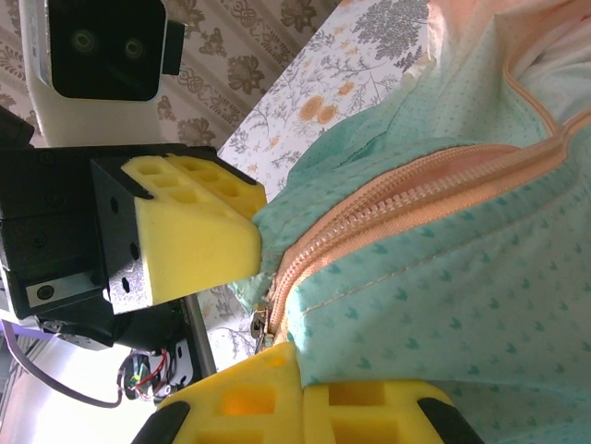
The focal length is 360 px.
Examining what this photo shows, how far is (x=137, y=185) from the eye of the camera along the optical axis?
0.376 ft

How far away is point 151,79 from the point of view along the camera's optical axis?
5.91 inches

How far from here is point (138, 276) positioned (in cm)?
11.5

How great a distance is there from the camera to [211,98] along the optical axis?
64.2 cm

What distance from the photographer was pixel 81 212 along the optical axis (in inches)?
5.58

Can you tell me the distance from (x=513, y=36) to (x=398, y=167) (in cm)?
25.6

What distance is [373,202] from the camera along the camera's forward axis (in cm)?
8.0

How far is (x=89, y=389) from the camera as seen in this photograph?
1.743ft

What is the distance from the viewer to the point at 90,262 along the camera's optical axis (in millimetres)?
149

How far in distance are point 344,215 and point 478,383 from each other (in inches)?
1.80

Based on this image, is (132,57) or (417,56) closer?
(132,57)

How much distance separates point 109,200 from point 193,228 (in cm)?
3.6

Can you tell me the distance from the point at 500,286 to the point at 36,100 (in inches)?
6.43

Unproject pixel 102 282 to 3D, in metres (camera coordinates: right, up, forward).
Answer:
(-0.085, -0.026, 0.155)

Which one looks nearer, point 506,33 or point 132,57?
point 132,57

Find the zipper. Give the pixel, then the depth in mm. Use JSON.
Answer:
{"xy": [388, 199], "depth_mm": 80}

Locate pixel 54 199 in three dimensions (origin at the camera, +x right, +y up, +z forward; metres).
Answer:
(-0.091, 0.008, 0.134)

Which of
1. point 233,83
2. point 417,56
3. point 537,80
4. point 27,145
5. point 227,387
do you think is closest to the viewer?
point 227,387
